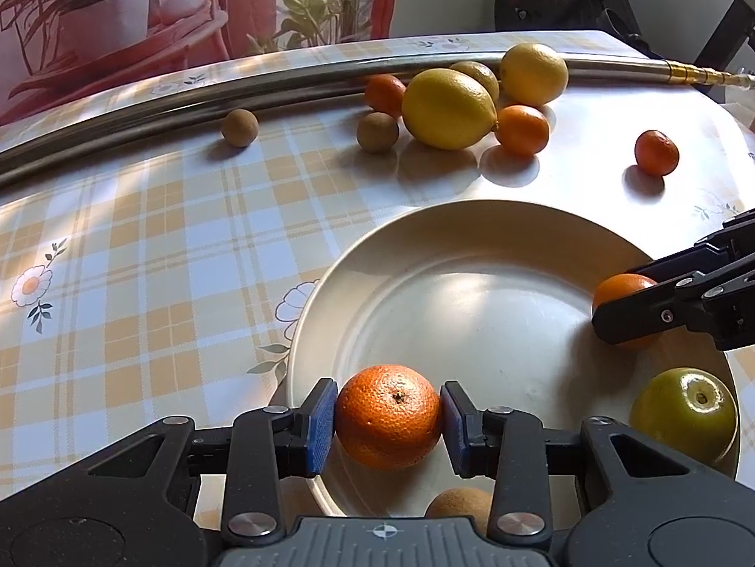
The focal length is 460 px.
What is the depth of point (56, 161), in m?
0.275
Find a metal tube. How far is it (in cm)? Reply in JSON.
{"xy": [91, 126], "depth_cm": 27.7}
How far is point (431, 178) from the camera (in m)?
0.286
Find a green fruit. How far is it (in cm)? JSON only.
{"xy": [684, 416], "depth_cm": 13.7}
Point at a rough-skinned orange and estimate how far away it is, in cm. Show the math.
Location: (389, 394)
Edges: (388, 364), (388, 470)
Size in pixels = 470 - 364 = 106 px
Physical size ~ 3.4 cm
Distance = focal length * physical size / size in pixels = 460 * 3.4 / 106 = 14.8 cm
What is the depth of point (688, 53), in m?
0.952
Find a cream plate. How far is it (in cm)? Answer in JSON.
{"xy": [456, 309], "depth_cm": 21.2}
